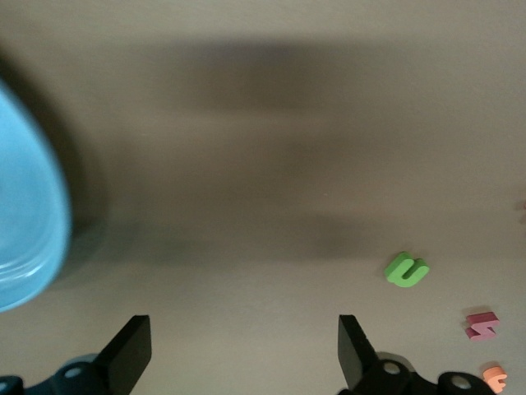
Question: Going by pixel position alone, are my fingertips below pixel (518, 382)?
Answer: No.

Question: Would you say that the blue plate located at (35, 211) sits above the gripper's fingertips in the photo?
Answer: Yes.

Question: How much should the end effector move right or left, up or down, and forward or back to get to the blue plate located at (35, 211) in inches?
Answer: Left by 5.0 inches, up by 2.1 inches, forward by 1.1 inches.

